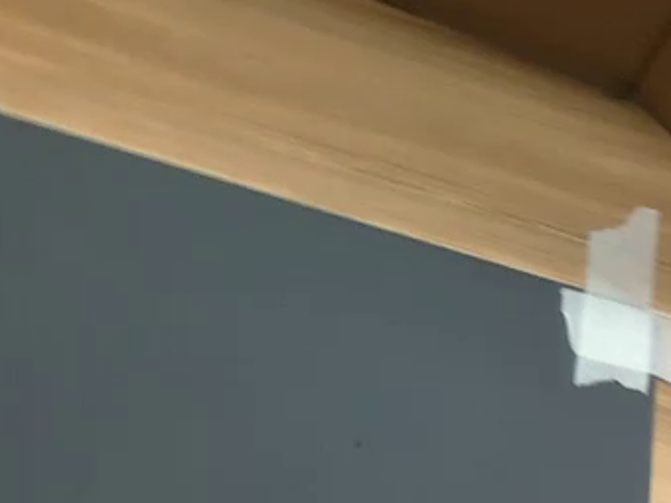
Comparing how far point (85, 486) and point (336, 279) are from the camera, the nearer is point (85, 486).
